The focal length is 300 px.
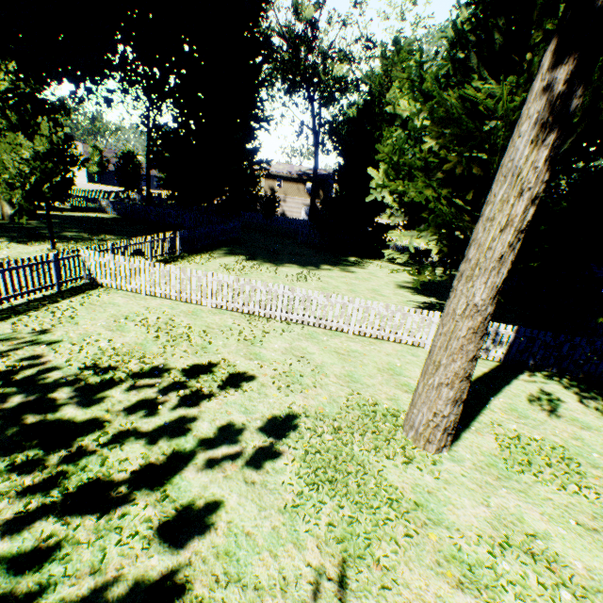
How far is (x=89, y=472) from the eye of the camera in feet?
14.5

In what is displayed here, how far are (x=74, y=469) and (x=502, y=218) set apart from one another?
727 centimetres

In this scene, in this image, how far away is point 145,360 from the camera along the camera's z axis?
7.21m

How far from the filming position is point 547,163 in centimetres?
412

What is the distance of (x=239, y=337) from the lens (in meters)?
8.90

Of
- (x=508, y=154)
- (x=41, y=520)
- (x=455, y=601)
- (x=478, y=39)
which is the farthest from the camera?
(x=478, y=39)

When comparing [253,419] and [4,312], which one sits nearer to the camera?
[253,419]

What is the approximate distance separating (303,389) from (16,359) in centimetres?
635

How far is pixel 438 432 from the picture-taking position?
5488 mm

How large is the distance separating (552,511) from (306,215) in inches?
1990

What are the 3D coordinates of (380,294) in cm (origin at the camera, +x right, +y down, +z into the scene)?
(396, -36, 1519)

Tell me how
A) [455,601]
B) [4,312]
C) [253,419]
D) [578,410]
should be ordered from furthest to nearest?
1. [4,312]
2. [578,410]
3. [253,419]
4. [455,601]

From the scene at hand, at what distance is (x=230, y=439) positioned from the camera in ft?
17.4

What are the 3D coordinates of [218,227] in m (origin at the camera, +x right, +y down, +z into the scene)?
(-6.06, -5.38, 21.92)

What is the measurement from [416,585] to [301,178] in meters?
52.3

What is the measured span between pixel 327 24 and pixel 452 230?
32.5 meters

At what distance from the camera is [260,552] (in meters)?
3.72

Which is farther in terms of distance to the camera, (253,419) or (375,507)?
(253,419)

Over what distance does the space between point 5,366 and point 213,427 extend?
4.78 metres

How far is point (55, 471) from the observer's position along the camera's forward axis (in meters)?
4.35

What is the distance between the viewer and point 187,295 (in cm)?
1063

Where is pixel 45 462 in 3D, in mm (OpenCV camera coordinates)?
(-3788, 2379, 4465)
